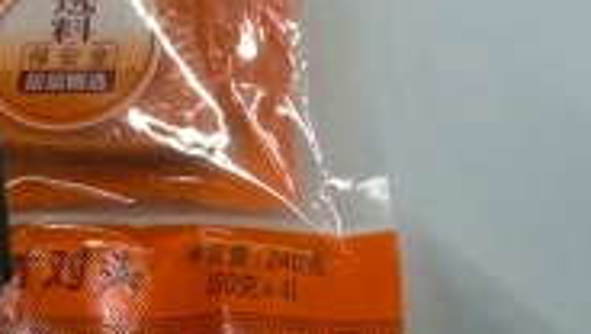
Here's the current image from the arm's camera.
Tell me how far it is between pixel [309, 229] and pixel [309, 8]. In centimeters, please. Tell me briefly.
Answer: The real-world distance between pixel [309, 229] and pixel [309, 8] is approximately 6 cm.
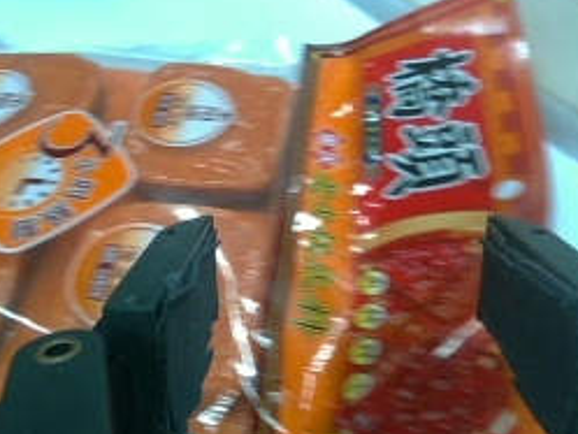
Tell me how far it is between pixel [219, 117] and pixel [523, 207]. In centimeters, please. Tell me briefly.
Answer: The real-world distance between pixel [219, 117] and pixel [523, 207] is approximately 11 cm.
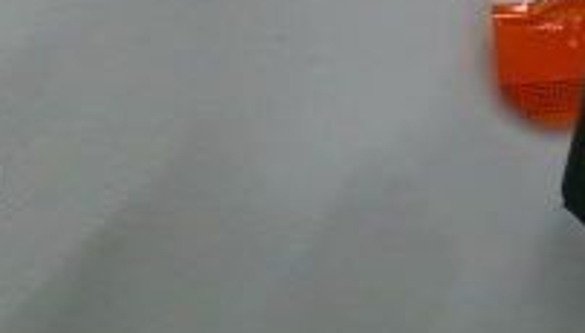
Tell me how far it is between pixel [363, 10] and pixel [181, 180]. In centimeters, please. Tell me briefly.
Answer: The real-world distance between pixel [363, 10] and pixel [181, 180] is approximately 6 cm.
